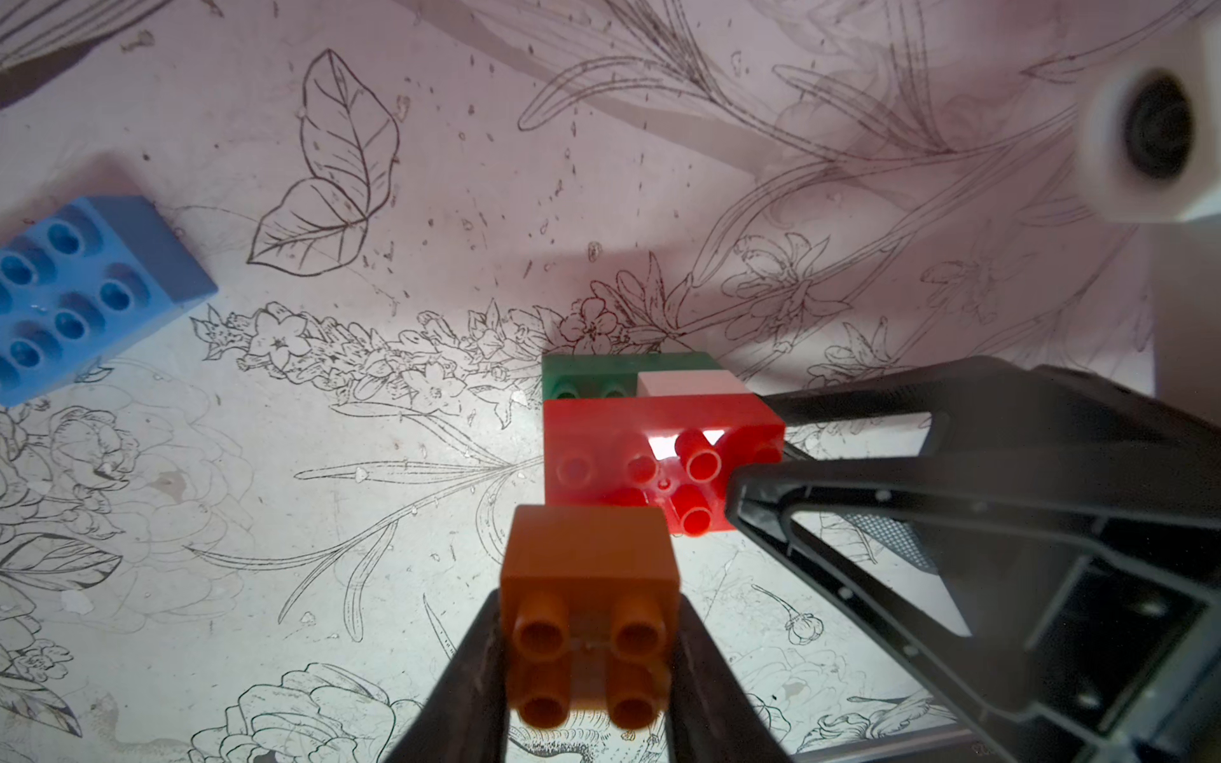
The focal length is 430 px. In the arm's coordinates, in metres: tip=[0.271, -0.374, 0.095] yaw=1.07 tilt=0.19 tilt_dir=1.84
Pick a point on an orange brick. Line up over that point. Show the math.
Orange brick: pixel (588, 560)
Where the gripper would land: (591, 617)
Gap right in the picture ≈ -0.002 m
Gap up in the picture ≈ 0.024 m
Picture right, in the arm's axes = (cos(yaw), sin(yaw)) = (cos(1.07), sin(1.07)) = (0.480, 0.877)
Picture up, in the arm's axes = (-sin(yaw), cos(yaw)) = (-0.877, 0.480)
Move = gap right * picture right + gap up * picture up = -0.002 * (0.480, 0.877) + 0.024 * (-0.877, 0.480) = (-0.022, 0.010) m
Goal = tip + move = (0.271, -0.374) + (-0.022, 0.010) = (0.249, -0.364) m
Distance to move = sqrt((-0.022)^2 + 0.010^2) = 0.024 m
Lined up to begin with (within 0.02 m)? 0.024 >= 0.02, so no
